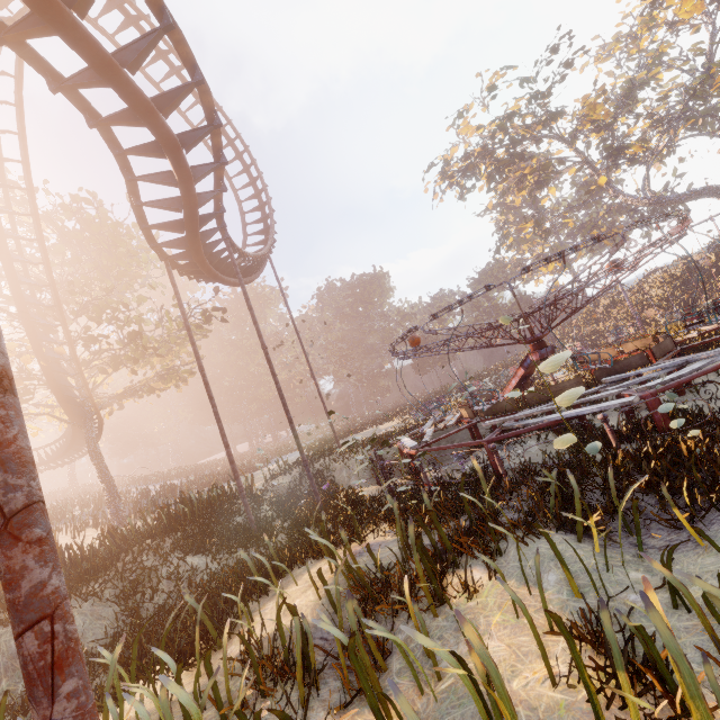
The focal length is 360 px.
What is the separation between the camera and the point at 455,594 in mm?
4316

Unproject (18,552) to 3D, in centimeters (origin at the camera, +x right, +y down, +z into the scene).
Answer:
(-118, 66, 124)

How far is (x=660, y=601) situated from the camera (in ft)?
11.2

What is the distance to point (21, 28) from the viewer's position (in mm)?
4918

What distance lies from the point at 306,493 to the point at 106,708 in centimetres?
1128

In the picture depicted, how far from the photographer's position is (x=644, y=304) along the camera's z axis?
104 ft

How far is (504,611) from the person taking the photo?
3943mm

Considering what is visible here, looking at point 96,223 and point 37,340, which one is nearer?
point 37,340

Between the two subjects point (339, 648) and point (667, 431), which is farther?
point (667, 431)

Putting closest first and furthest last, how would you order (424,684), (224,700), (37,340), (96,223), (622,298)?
1. (424,684)
2. (224,700)
3. (37,340)
4. (96,223)
5. (622,298)

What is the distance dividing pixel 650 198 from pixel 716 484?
4058cm

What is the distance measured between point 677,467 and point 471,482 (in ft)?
12.2

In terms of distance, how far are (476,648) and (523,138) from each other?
3948 cm

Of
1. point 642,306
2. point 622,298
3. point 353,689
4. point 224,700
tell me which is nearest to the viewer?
point 353,689

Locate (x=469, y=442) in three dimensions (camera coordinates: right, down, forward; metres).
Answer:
(2.64, 1.99, 8.67)

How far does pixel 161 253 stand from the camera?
38.3 feet

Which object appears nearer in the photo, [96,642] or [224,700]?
[224,700]

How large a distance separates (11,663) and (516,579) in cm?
914

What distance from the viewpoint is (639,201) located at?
34.5 meters

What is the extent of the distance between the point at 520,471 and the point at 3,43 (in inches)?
430

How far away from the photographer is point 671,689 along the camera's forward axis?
2424 mm

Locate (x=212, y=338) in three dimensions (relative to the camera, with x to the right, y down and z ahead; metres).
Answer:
(-26.30, -3.90, 64.00)

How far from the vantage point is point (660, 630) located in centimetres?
202
